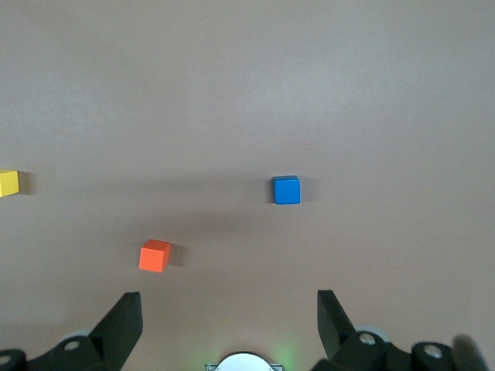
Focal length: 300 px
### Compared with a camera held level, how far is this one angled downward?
About 79°.

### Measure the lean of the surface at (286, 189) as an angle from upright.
About 85°.

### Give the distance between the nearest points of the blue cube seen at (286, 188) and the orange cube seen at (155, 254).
About 253 millimetres.

